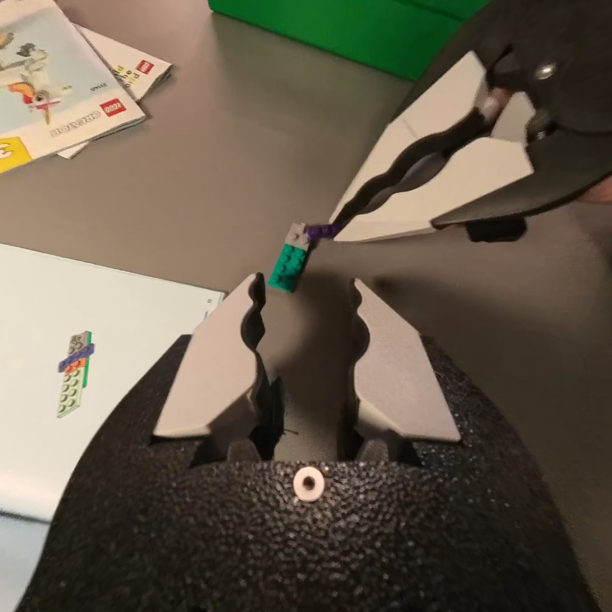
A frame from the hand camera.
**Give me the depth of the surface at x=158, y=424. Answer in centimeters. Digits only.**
6.4

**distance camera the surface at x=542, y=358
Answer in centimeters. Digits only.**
16.6

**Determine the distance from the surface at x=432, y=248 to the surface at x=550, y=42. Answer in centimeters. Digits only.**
10.9

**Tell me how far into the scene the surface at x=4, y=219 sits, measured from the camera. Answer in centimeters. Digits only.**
16.9

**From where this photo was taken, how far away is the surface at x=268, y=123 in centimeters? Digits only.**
22.0

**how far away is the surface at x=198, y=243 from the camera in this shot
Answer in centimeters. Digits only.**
17.5

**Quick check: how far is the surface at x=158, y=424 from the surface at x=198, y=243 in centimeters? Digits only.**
13.7

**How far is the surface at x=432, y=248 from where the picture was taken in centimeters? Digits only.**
18.9

